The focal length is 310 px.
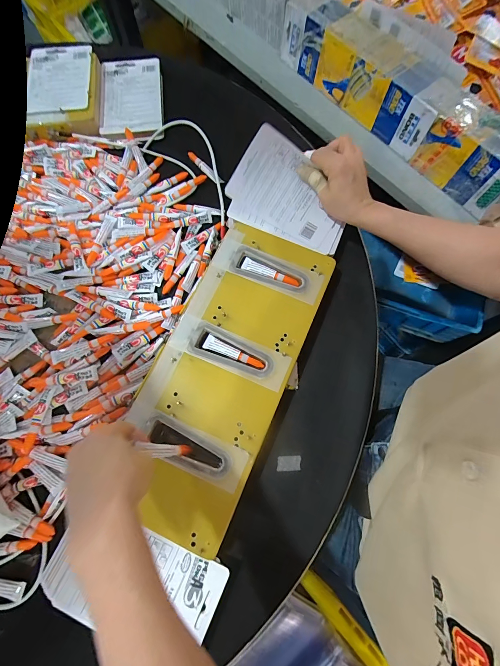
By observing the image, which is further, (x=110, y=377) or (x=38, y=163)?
(x=38, y=163)

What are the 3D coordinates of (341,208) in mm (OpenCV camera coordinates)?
(126, -173, 431)

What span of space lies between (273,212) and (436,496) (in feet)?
1.306

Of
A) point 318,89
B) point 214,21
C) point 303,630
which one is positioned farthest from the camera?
point 214,21

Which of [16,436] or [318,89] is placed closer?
[16,436]

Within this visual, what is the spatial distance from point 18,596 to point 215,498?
0.837 feet

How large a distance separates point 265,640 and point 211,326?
0.411m

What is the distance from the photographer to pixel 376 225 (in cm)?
42.1

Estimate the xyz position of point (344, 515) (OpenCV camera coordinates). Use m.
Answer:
(0.135, 0.261, 0.443)

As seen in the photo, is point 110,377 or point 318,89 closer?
point 110,377

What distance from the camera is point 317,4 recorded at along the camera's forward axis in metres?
0.539

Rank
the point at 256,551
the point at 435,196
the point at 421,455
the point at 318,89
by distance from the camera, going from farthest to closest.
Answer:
the point at 318,89 > the point at 435,196 > the point at 256,551 > the point at 421,455

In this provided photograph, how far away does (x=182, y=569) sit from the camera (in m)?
0.352

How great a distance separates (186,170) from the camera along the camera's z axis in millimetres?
543

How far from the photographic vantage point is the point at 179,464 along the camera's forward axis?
373 millimetres

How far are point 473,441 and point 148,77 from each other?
75.7 cm

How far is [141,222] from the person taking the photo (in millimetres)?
490

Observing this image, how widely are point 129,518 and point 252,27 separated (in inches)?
33.77

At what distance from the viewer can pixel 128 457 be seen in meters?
0.255

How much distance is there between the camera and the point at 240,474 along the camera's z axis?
0.368m

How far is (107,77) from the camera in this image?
589 mm

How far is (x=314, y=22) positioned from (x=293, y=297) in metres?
0.477

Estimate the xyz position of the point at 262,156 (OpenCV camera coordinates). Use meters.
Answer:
(0.018, -0.248, 0.436)
